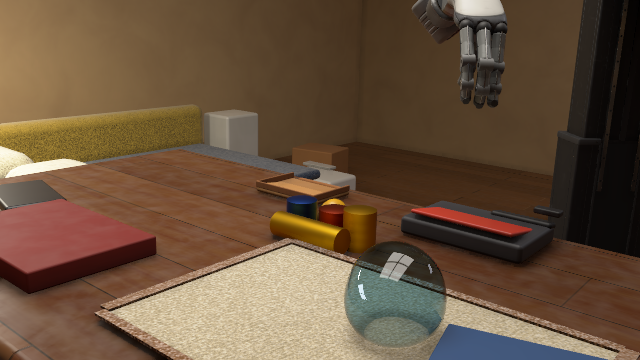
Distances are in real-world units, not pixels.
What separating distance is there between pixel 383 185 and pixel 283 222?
3.534 metres

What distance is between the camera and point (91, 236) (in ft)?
3.321

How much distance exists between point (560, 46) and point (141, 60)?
3217 millimetres

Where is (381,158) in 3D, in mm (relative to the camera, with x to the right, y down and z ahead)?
(560, -196, 5530)

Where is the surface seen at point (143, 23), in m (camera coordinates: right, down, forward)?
(-1.208, -1.071, 4.154)

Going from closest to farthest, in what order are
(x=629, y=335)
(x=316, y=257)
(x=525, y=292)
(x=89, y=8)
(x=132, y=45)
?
(x=629, y=335) → (x=525, y=292) → (x=316, y=257) → (x=89, y=8) → (x=132, y=45)

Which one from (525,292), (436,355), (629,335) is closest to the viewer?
(436,355)

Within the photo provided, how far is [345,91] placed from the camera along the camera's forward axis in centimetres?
601.1

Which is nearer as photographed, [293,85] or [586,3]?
[586,3]

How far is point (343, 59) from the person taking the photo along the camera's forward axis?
589.6 centimetres

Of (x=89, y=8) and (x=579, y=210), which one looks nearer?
(x=579, y=210)

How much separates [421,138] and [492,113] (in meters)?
0.758

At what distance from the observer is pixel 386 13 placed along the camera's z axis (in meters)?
5.806

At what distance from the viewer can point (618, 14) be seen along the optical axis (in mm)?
1454

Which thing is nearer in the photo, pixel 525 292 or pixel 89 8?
pixel 525 292

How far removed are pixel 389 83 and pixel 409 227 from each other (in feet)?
16.104

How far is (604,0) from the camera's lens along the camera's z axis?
1443 mm

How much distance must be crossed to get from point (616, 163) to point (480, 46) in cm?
95.4

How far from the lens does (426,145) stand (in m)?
5.774

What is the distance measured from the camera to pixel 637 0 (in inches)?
57.06

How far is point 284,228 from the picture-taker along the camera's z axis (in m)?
1.100

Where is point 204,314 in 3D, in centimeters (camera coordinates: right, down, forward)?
(-15.4, 17.9, 80.9)

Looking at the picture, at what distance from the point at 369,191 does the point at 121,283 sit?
140.23 inches
